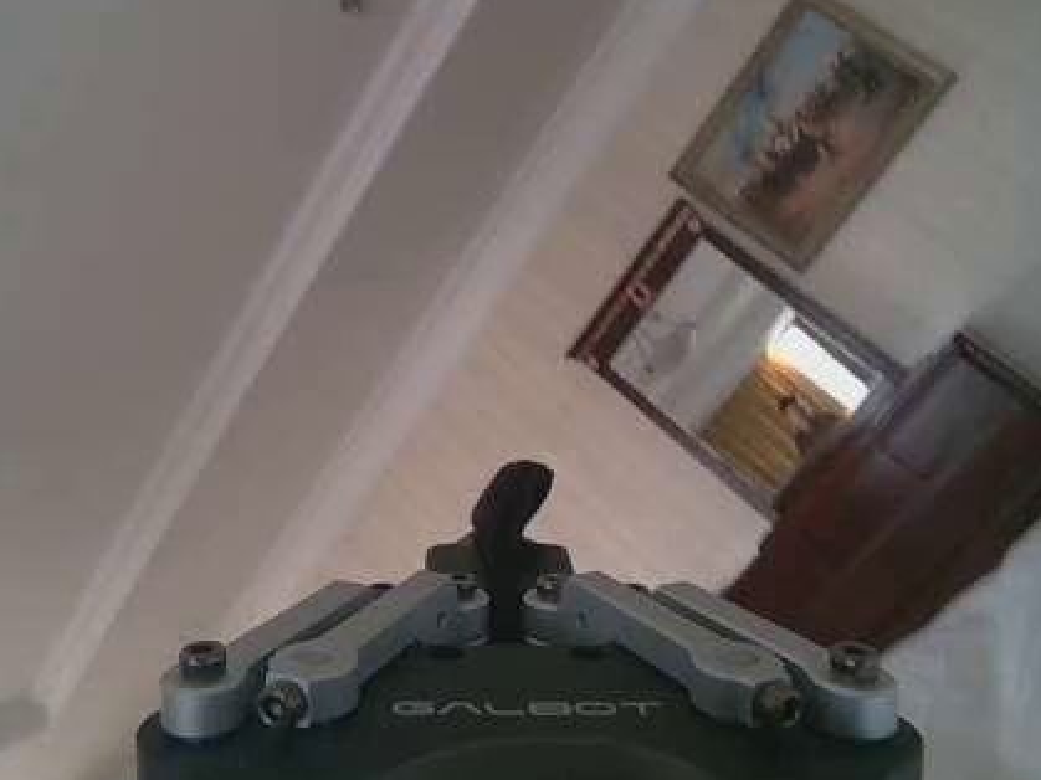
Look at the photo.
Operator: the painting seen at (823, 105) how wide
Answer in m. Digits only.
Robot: 0.78
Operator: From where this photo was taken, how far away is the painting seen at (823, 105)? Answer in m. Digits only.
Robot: 3.37
